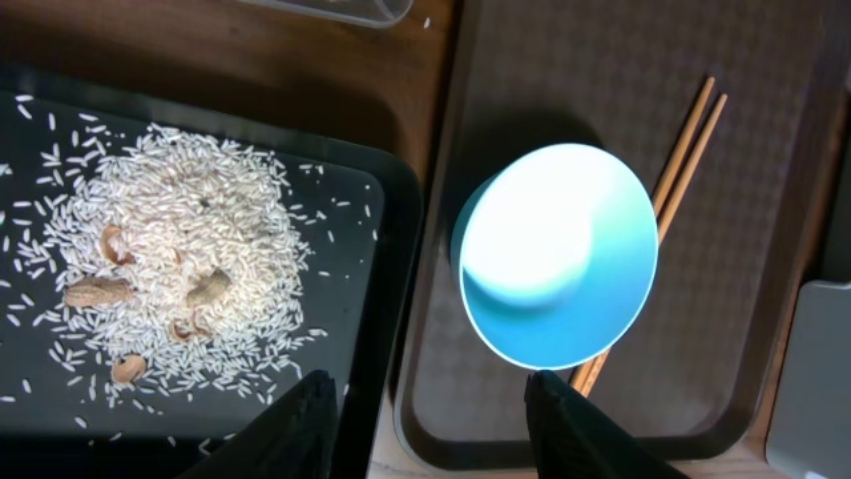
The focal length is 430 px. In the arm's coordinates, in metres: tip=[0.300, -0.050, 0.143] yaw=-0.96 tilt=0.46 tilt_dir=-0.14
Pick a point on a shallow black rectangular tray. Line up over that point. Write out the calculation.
Shallow black rectangular tray: pixel (353, 301)
Spot straight below the gripper: (340, 268)
Gap right in the image ≈ 0.007 m
Gap up in the image ≈ -0.018 m
Image right, in the arm's axes = (cos(yaw), sin(yaw)) = (cos(-0.96), sin(-0.96)) = (0.574, -0.819)
Image up, in the arm's axes = (-sin(yaw), cos(yaw)) = (0.819, 0.574)
Move = gap right × image right + gap up × image up = 0.007 × (0.574, -0.819) + (-0.018) × (0.819, 0.574) = (-0.011, -0.016) m
New position = tip + move = (0.300, -0.050) + (-0.011, -0.016) = (0.289, -0.066) m
Distance to move = √((-0.011)² + (-0.016)²) = 0.019 m
Lined up before moving (within 0.02 m)? 0.019 < 0.02, so yes
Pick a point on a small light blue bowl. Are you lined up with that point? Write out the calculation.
Small light blue bowl: pixel (553, 250)
Spot straight below the gripper: (340, 268)
Gap right in the image ≈ 0.130 m
Gap up in the image ≈ 0.006 m
Image right, in the arm's axes = (cos(yaw), sin(yaw)) = (cos(-0.96), sin(-0.96)) = (0.574, -0.819)
Image up, in the arm's axes = (-sin(yaw), cos(yaw)) = (0.819, 0.574)
Move = gap right × image right + gap up × image up = 0.130 × (0.574, -0.819) + 0.006 × (0.819, 0.574) = (0.080, -0.103) m
New position = tip + move = (0.300, -0.050) + (0.080, -0.103) = (0.380, -0.153) m
Distance to move = √(0.080² + (-0.103)²) = 0.130 m
Lined up (within 0.02 m)? 0.130 ≥ 0.02, so no
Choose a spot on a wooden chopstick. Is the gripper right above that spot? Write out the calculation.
Wooden chopstick: pixel (666, 205)
Spot straight below the gripper: (340, 268)
Gap right in the image ≈ 0.222 m
Gap up in the image ≈ 0.033 m
Image right, in the arm's axes = (cos(yaw), sin(yaw)) = (cos(-0.96), sin(-0.96)) = (0.574, -0.819)
Image up, in the arm's axes = (-sin(yaw), cos(yaw)) = (0.819, 0.574)
Move = gap right × image right + gap up × image up = 0.222 × (0.574, -0.819) + 0.033 × (0.819, 0.574) = (0.154, -0.163) m
New position = tip + move = (0.300, -0.050) + (0.154, -0.163) = (0.454, -0.213) m
Distance to move = √(0.154² + (-0.163)²) = 0.224 m
Lined up (within 0.02 m)? 0.224 ≥ 0.02, so no
